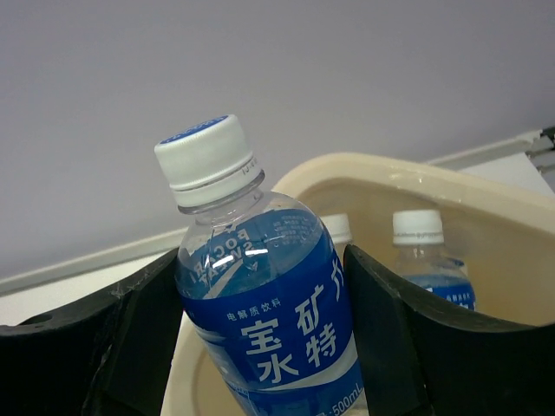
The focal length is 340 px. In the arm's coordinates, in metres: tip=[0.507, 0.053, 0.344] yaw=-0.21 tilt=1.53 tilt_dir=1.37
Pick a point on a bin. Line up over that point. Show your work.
Bin: pixel (498, 225)
Where the gripper would land: (267, 254)
Offset right in the picture ≈ 0.110 m
Offset up in the picture ≈ 0.030 m
Picture right, in the arm's axes = (cos(yaw), sin(yaw)) = (cos(-0.21), sin(-0.21)) = (0.978, -0.208)
Picture up, in the arm's axes = (-sin(yaw), cos(yaw)) = (0.208, 0.978)
Move = offset right * picture right + offset up * picture up = 0.110 * (0.978, -0.208) + 0.030 * (0.208, 0.978) = (0.114, 0.006) m
New position = tip + move = (0.507, 0.053) + (0.114, 0.006) = (0.621, 0.059) m
Length of the move = sqrt(0.114^2 + 0.006^2) = 0.114 m
Lined up before the move (within 0.02 m)? 0.114 >= 0.02, so no
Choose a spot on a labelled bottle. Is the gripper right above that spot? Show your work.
Labelled bottle: pixel (258, 275)
Where the gripper would land: (267, 254)
Offset right in the picture ≈ 0.010 m (as if seen from straight overhead; perspective puts the point's pixel left of the landing spot)
Offset up in the picture ≈ -0.027 m
Picture right, in the arm's axes = (cos(yaw), sin(yaw)) = (cos(-0.21), sin(-0.21)) = (0.978, -0.208)
Picture up, in the arm's axes = (-sin(yaw), cos(yaw)) = (0.208, 0.978)
Move = offset right * picture right + offset up * picture up = 0.010 * (0.978, -0.208) + (-0.027) * (0.208, 0.978) = (0.004, -0.028) m
New position = tip + move = (0.507, 0.053) + (0.004, -0.028) = (0.511, 0.025) m
Length of the move = sqrt(0.004^2 + (-0.028)^2) = 0.028 m
Lined up (within 0.02 m)? 0.028 >= 0.02, so no
